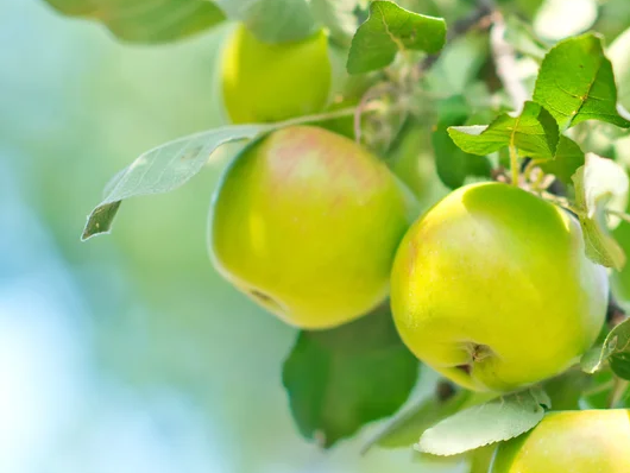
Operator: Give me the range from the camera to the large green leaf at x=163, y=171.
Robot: 415 mm
